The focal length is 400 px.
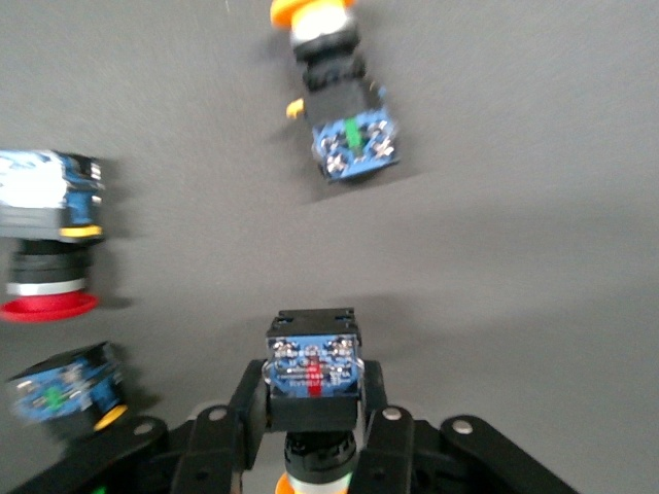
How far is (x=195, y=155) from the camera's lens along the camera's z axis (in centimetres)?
19.7

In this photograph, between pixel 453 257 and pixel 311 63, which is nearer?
pixel 311 63

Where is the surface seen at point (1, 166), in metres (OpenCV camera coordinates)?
(-0.142, -0.035, 0.169)

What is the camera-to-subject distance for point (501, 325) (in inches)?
8.32

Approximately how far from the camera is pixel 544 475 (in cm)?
8.9

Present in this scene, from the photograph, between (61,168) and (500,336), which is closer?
(61,168)

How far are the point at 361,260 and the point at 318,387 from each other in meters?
0.078

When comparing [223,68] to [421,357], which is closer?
[223,68]

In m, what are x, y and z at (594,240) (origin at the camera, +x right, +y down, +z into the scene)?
(0.134, -0.004, 0.202)

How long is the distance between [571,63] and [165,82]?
0.636 ft

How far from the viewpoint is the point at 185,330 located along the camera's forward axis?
215mm

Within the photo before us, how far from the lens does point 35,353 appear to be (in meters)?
0.219

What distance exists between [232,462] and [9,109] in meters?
0.207

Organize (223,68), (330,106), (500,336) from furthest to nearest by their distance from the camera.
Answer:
(500,336) → (223,68) → (330,106)

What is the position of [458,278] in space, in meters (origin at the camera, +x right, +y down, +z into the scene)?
(0.066, 0.016, 0.207)

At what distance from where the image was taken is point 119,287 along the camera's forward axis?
0.691 feet

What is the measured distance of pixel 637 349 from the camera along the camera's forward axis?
21.3cm

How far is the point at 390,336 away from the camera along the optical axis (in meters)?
0.213

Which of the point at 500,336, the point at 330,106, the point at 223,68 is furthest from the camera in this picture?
the point at 500,336

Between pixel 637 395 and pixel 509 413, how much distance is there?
0.071 meters

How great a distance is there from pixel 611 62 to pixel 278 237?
0.589 ft

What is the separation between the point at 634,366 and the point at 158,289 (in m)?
0.261

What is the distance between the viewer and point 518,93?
0.189 meters
